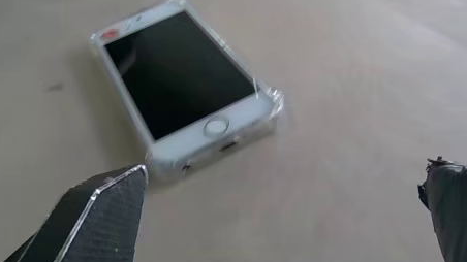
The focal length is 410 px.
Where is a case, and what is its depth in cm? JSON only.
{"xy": [163, 170], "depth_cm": 17.0}
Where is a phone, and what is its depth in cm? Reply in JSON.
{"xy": [195, 103], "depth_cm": 18.6}
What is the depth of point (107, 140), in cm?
19.3
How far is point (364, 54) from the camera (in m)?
0.200
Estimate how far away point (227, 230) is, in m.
0.146
